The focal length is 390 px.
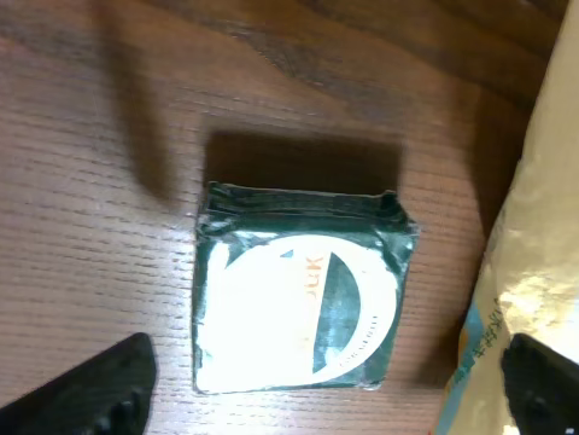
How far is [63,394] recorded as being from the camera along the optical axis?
73 millimetres

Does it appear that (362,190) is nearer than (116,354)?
No

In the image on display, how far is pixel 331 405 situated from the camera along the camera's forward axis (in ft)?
0.551

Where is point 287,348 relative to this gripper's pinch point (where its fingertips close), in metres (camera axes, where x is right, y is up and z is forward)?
(-0.009, -0.004, 0.020)

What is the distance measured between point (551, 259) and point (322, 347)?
67 millimetres

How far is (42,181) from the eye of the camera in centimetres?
11.5

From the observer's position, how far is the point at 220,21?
102mm

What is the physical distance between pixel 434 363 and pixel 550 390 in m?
0.103

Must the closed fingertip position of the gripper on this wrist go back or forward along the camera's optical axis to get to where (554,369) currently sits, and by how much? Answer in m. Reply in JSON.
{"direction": "back", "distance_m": 0.027}

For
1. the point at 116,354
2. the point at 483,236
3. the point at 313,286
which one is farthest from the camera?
the point at 483,236

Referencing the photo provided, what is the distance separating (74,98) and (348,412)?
0.514 feet

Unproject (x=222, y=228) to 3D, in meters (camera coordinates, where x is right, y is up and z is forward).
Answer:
(-0.016, -0.003, 0.100)

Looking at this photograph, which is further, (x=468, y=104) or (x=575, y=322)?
(x=468, y=104)

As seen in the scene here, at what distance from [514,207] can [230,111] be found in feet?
0.269

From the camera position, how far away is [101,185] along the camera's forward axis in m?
0.117

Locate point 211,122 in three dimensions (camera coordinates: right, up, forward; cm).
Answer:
(-2.1, 2.6, 11.2)

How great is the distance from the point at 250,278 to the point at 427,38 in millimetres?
83

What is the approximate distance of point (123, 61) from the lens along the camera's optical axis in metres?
0.104

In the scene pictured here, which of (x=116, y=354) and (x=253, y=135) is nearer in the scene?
(x=116, y=354)

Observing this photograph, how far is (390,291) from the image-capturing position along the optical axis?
0.110 metres

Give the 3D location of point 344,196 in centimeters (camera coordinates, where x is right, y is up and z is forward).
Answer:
(1.6, 0.6, 11.3)

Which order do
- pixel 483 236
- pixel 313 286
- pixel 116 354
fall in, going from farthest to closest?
1. pixel 483 236
2. pixel 313 286
3. pixel 116 354

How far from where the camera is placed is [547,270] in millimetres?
91

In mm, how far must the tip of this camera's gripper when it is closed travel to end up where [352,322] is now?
22

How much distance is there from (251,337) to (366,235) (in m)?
0.044

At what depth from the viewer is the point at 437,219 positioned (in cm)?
13.3

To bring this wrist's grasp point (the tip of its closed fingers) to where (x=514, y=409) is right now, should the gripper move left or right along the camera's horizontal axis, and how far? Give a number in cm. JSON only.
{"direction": "right", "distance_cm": 4.1}
